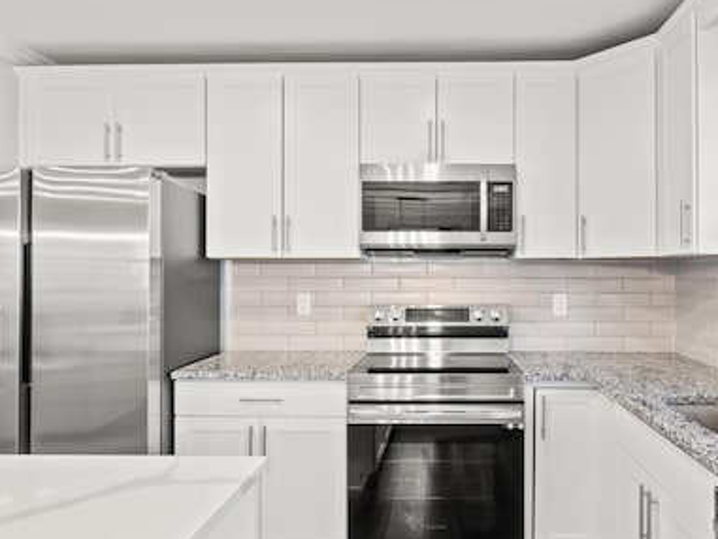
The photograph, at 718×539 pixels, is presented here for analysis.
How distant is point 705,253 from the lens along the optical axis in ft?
6.68

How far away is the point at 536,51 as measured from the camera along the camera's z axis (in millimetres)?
2842

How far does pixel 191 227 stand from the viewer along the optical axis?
2893mm

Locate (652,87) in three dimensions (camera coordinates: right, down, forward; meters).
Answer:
(1.30, -0.80, 2.43)

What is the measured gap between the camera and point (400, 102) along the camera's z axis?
287cm

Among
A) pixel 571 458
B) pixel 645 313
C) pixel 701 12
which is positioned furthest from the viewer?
pixel 645 313

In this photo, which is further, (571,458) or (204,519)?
(571,458)

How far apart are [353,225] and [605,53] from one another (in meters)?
1.44

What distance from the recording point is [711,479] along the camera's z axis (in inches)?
49.2

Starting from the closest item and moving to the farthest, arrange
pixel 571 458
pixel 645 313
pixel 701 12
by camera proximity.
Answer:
pixel 701 12, pixel 571 458, pixel 645 313

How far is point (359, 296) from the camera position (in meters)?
3.19

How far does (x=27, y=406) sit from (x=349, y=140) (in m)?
1.78

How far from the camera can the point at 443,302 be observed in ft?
10.2

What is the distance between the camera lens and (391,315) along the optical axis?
303 cm

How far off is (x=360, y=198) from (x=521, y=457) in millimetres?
1388

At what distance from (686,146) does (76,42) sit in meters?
2.84

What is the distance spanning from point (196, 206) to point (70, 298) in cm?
70

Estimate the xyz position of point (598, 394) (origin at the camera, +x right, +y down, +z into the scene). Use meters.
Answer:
(1.02, 0.53, 2.34)

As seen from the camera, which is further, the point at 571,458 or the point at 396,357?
the point at 396,357

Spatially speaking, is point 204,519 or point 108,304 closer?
point 204,519

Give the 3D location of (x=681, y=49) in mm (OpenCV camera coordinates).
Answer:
(1276, -872, 2168)

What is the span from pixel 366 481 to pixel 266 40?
6.81 feet

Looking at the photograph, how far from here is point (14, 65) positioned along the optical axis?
3.21m
